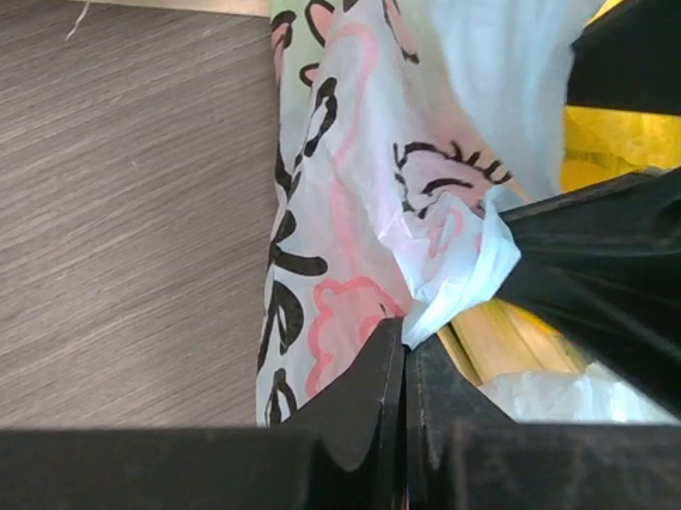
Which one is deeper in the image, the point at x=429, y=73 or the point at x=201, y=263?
the point at x=201, y=263
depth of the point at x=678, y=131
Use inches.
about 9.3in
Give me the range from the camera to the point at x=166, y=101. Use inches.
about 12.6in
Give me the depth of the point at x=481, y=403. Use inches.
about 3.6in
